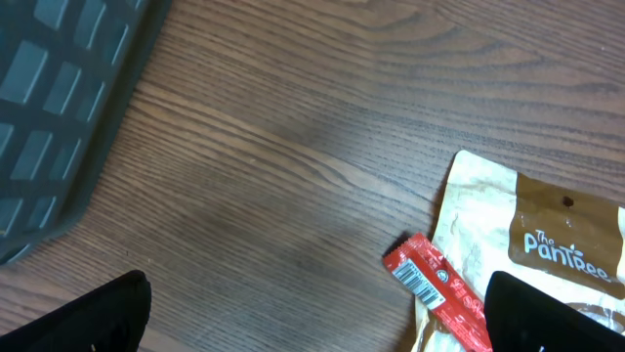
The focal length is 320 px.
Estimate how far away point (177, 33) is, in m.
0.23
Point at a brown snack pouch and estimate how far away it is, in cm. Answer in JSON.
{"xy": [521, 226], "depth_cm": 20.0}
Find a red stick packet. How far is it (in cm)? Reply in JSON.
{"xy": [417, 264], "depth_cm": 20.5}
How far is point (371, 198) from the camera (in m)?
0.22
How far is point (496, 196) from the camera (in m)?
0.21
